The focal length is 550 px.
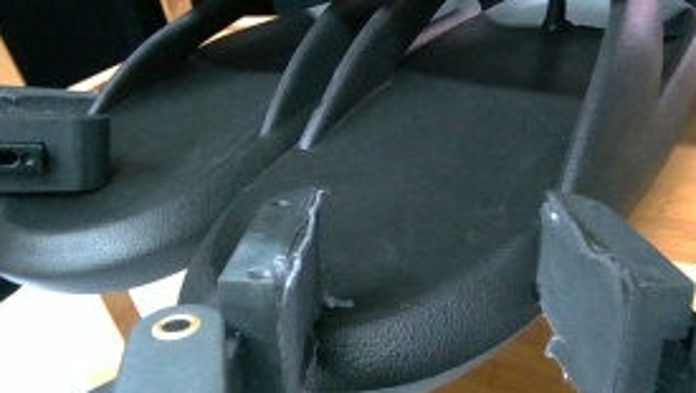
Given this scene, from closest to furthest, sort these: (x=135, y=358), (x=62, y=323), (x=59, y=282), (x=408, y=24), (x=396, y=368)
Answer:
(x=135, y=358) → (x=396, y=368) → (x=59, y=282) → (x=408, y=24) → (x=62, y=323)

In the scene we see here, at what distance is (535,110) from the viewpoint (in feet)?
0.625

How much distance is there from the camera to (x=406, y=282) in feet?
0.375

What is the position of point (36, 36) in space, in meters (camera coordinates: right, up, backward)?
(-0.662, 0.341, -1.214)

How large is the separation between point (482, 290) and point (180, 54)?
0.622 feet

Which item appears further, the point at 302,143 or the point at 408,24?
the point at 408,24

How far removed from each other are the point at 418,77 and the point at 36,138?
13.6 centimetres

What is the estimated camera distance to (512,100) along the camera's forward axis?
0.199 metres

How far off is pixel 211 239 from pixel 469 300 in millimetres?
84

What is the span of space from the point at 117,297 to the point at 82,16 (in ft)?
3.696

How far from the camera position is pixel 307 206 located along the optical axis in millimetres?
96

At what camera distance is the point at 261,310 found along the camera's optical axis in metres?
0.073

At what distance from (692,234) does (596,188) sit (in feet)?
0.166

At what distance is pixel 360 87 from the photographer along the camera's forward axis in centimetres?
21.0

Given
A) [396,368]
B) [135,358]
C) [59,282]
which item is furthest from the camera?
[59,282]

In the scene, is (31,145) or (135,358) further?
(31,145)

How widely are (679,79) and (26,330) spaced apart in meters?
0.488

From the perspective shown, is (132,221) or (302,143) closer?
(132,221)

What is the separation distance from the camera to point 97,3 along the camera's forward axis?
1340 mm

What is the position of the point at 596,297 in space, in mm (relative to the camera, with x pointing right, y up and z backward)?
(36, -15, -77)

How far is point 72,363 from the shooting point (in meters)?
0.418

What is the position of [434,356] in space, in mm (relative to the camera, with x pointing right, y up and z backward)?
(15, -28, -96)

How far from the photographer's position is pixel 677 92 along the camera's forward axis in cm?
17.2
